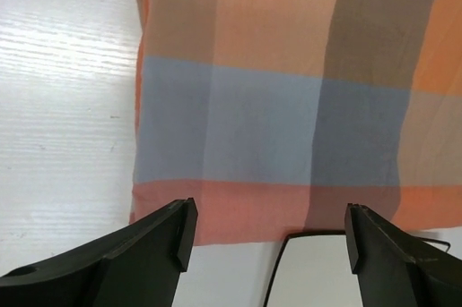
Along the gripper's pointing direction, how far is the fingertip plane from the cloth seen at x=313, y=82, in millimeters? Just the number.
183
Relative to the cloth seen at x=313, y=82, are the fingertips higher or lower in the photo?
lower
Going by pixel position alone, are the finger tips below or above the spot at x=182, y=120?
below
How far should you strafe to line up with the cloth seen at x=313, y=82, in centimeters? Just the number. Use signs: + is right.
3.2
